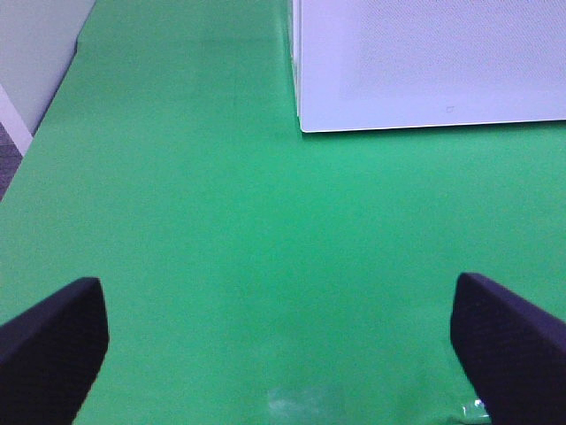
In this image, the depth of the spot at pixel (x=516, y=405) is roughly 9.5 centimetres.
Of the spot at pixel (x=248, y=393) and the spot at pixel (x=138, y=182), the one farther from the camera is the spot at pixel (x=138, y=182).
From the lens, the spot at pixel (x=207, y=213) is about 47.7 centimetres away.
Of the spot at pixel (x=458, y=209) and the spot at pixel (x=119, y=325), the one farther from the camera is the spot at pixel (x=458, y=209).
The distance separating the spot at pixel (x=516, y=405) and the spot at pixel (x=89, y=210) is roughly 47.8 centimetres.
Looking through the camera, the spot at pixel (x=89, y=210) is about 49.2 centimetres away.
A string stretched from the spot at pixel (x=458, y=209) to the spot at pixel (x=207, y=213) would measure 26.8 centimetres.
